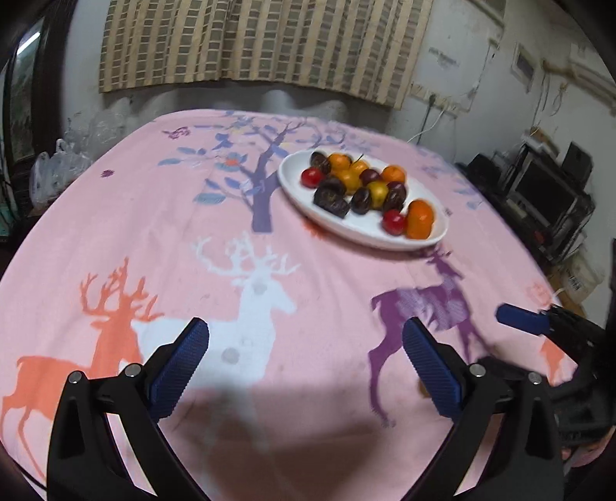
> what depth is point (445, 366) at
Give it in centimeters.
Depth: 6.9 centimeters.
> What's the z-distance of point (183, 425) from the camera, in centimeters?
Point (183, 425) sits about 10.6 centimeters away.
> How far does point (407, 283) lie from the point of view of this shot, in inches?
The depth is 9.4 inches.
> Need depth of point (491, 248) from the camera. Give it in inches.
Its depth is about 13.3 inches.
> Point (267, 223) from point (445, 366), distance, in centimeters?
It comes to 23.1 centimeters.
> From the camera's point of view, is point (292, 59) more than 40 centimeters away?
Yes.
